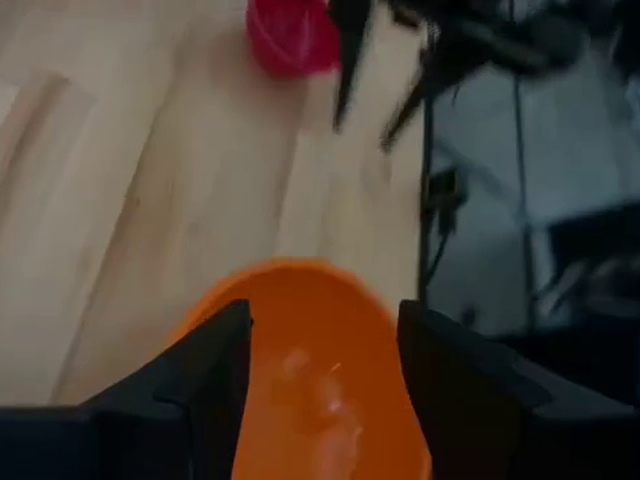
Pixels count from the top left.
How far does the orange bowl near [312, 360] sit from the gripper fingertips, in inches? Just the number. 10.7
